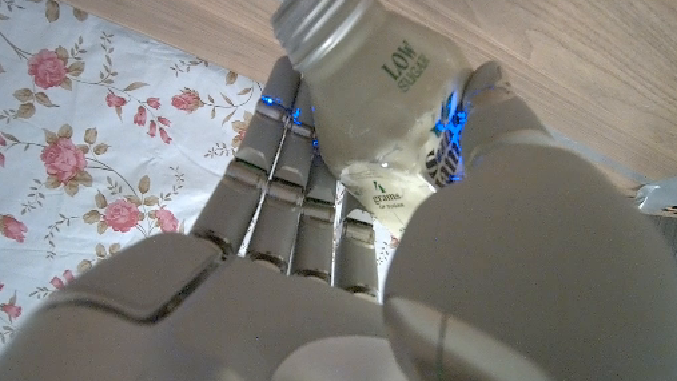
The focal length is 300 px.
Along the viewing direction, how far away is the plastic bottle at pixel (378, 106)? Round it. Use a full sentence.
The camera sees the plastic bottle at pixel (378, 106) at a depth of 10 cm.
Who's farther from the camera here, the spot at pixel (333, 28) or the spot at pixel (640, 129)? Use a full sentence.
Comparing the spot at pixel (333, 28) with the spot at pixel (640, 129), the object at greater depth is the spot at pixel (640, 129).
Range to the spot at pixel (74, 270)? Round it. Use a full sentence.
Relative to the camera, the spot at pixel (74, 270) sits at a depth of 42 cm.
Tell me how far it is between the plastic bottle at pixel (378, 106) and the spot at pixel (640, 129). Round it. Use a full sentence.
The plastic bottle at pixel (378, 106) and the spot at pixel (640, 129) are 36 cm apart.
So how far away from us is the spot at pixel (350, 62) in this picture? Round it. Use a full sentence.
From the viewpoint of this photo, the spot at pixel (350, 62) is 10 cm away.
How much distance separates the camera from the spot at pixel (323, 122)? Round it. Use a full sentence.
The camera sees the spot at pixel (323, 122) at a depth of 11 cm.
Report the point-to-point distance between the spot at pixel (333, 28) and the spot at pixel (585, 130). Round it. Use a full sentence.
The distance from the spot at pixel (333, 28) to the spot at pixel (585, 130) is 38 cm.
